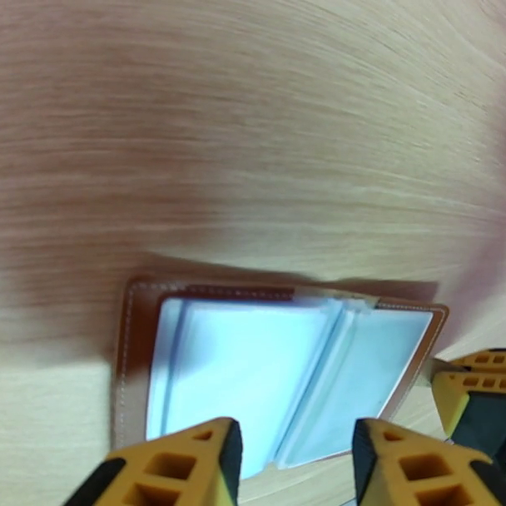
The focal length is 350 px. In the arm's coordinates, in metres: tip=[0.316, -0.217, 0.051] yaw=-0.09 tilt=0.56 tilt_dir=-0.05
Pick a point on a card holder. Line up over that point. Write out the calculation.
Card holder: pixel (293, 360)
Where the gripper would land: (244, 363)
Gap right in the image: about 0.019 m
Gap up in the image: about -0.007 m
Image right, in the arm's axes = (cos(yaw), sin(yaw)) = (cos(-0.09), sin(-0.09)) = (0.996, -0.090)
Image up, in the arm's axes = (-sin(yaw), cos(yaw)) = (0.090, 0.996)
Move = gap right * image right + gap up * image up = 0.019 * (0.996, -0.090) + (-0.007) * (0.090, 0.996) = (0.018, -0.009) m
Target = tip + move = (0.316, -0.217) + (0.018, -0.009) = (0.334, -0.226) m
Distance to move = sqrt(0.018^2 + (-0.009)^2) = 0.02012 m
Already lined up (within 0.02 m)? 0.02012 >= 0.02, so no
